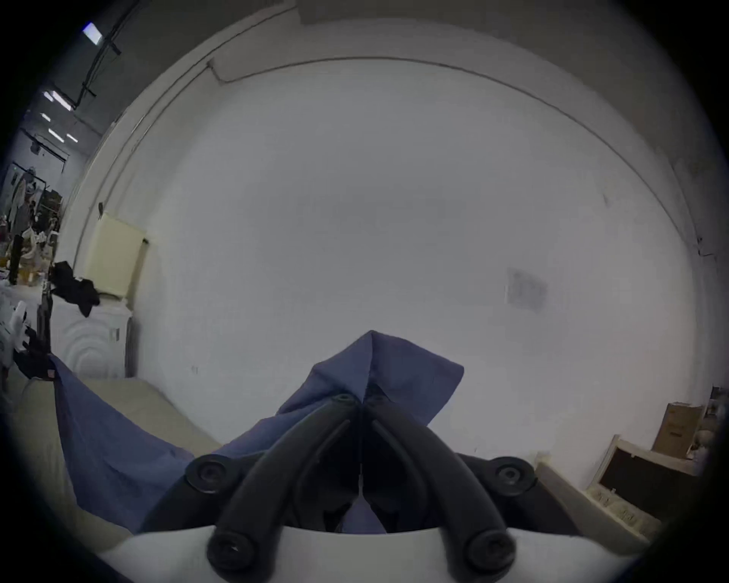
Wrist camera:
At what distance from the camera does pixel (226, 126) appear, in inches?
About 41.4 in
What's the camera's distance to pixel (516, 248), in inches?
About 28.2 in
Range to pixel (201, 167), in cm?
About 99.8 cm
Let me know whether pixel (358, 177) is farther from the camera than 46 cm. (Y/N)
Y
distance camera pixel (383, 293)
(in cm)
About 74.0 cm
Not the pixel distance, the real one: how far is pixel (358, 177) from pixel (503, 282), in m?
About 0.721 m
